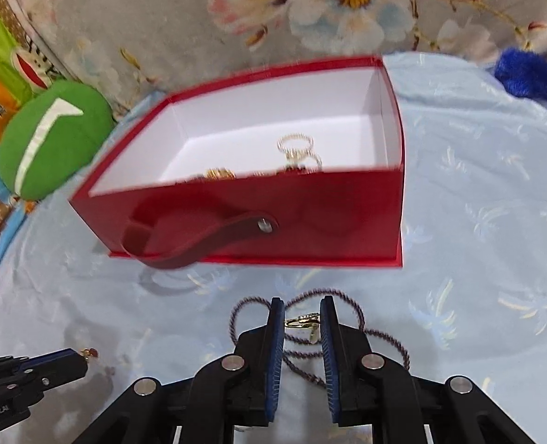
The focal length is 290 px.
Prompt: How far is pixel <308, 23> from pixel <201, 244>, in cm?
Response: 44.8 centimeters

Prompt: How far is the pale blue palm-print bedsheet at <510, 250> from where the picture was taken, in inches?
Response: The camera is 7.0 inches from the pale blue palm-print bedsheet at <510, 250>.

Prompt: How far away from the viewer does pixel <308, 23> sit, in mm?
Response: It's 427 millimeters away.

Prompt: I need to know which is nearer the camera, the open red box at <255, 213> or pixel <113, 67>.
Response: the open red box at <255, 213>

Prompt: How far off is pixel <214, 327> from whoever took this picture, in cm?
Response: I'd estimate 21.3 centimeters.

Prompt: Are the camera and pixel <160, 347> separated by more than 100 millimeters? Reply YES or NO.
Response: YES

